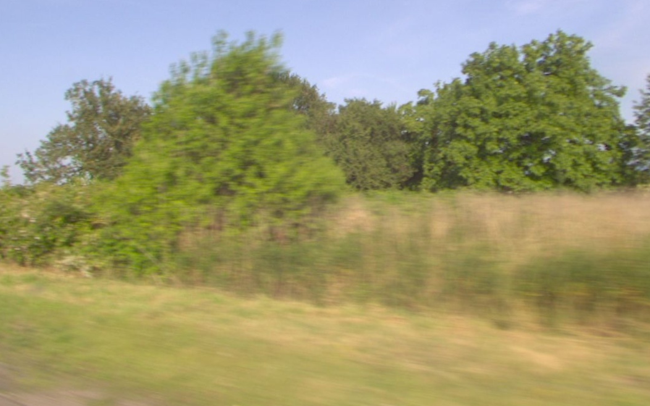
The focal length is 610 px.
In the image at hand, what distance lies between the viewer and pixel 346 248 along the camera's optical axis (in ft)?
30.0

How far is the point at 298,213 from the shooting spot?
12172mm

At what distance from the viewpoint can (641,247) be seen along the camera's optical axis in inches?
292

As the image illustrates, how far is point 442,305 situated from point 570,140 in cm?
2971

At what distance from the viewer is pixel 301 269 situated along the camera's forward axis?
931 centimetres

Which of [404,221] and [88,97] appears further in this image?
[88,97]

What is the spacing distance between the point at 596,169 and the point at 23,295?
110 feet

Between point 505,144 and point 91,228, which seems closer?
point 91,228

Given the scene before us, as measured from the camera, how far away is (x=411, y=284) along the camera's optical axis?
8.88 meters

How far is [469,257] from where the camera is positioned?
791 cm

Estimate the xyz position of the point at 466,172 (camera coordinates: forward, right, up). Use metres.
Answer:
(36.39, 8.51, 1.77)

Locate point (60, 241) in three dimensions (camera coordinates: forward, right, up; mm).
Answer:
(13968, -6019, -849)

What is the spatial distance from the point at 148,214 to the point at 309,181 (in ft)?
10.5

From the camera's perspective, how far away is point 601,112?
3585cm

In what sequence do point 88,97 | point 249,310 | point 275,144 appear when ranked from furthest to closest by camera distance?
point 88,97 → point 275,144 → point 249,310

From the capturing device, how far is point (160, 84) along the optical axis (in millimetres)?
12705

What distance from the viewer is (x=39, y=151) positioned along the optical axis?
26.5m

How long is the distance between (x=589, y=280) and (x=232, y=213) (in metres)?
7.60

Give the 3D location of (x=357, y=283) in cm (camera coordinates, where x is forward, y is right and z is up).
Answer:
(943, 51, -120)

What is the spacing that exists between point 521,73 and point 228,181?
29621 millimetres

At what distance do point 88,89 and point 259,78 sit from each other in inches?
676

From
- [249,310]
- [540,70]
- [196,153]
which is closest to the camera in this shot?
[249,310]

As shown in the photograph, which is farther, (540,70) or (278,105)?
(540,70)
